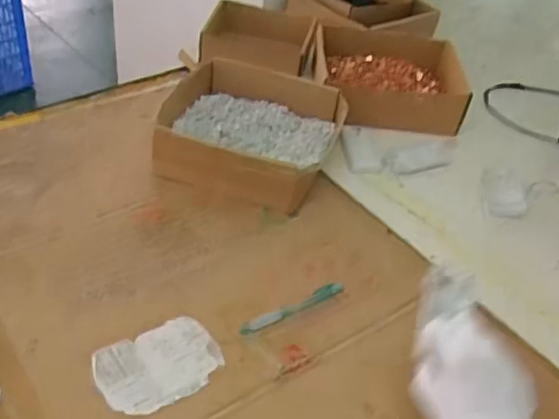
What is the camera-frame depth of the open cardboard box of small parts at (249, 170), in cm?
80.3
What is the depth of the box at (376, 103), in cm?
92.3
